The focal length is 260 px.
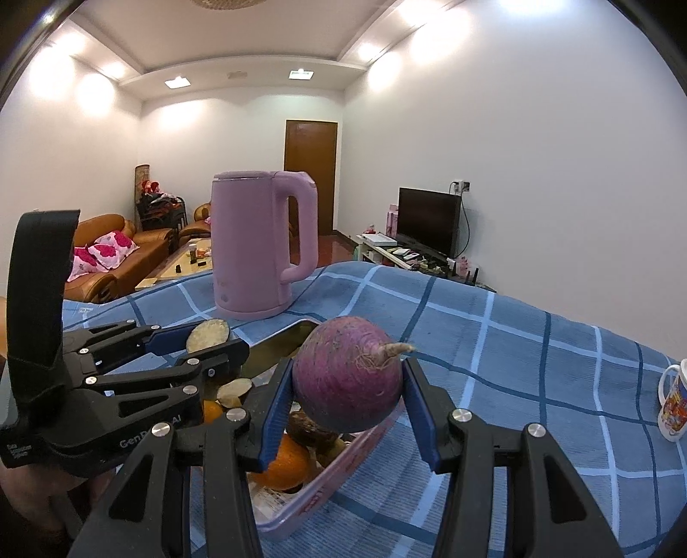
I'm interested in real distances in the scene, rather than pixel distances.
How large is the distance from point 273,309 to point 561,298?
53.59 inches

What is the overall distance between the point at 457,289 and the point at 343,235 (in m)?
3.878

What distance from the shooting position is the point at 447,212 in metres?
1.665

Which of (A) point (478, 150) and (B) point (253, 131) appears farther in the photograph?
(B) point (253, 131)

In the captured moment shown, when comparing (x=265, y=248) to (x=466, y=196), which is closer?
(x=265, y=248)

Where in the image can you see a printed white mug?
(674,404)

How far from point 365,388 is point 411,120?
2682mm

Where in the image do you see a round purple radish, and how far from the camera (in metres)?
[348,380], 0.091 metres

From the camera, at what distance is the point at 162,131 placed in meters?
2.882

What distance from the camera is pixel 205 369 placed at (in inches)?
5.13

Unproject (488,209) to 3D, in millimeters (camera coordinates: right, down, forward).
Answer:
(908, -552, 1449)

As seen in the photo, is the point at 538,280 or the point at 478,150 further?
the point at 478,150

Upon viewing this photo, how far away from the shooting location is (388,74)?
7.302 ft

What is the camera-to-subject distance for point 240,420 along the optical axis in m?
0.072

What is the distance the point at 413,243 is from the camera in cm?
210.4

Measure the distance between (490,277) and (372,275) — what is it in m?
1.379

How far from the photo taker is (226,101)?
3086mm

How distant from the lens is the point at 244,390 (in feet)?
0.657

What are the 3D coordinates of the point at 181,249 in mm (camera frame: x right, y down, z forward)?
(-1432, -403, 1939)
